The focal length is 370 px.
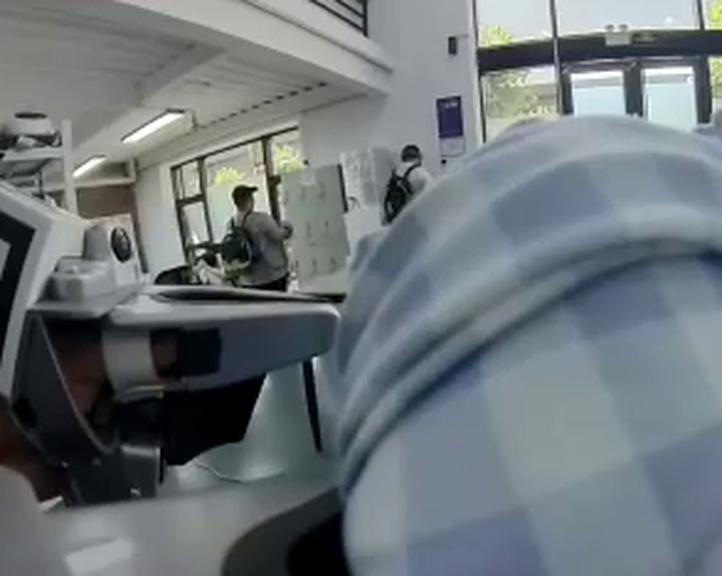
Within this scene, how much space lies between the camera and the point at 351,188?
4.380 meters

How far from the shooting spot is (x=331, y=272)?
4795 millimetres

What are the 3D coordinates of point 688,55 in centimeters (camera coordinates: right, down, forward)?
(314.2, -256.4, 241.0)

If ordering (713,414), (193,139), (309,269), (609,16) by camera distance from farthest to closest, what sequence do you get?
(193,139) → (309,269) → (609,16) → (713,414)

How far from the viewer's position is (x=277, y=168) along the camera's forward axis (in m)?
5.940

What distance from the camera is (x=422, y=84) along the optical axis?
13.050 ft

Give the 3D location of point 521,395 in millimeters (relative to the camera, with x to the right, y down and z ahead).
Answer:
(30, 22, 68)

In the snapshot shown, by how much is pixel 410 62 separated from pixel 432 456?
187.04 inches

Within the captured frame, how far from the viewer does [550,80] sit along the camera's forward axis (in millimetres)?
3371

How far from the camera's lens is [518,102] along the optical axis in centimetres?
364.4

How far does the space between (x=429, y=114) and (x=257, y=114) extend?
2789mm

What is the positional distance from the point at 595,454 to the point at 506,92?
453.5cm

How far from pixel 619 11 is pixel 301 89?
160.73 inches

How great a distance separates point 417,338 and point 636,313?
0.046 m

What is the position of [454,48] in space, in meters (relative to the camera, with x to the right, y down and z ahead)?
(0.831, -2.666, 3.635)

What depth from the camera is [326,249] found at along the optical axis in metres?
4.744

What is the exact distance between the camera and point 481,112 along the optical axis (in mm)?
3806

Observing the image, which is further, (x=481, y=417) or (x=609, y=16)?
(x=609, y=16)

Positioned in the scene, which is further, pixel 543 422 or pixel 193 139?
pixel 193 139

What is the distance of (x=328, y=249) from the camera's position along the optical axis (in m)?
4.726

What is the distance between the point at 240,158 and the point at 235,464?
5590mm

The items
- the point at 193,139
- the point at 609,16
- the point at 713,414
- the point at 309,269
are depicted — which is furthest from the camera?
the point at 193,139

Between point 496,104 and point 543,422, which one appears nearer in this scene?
point 543,422
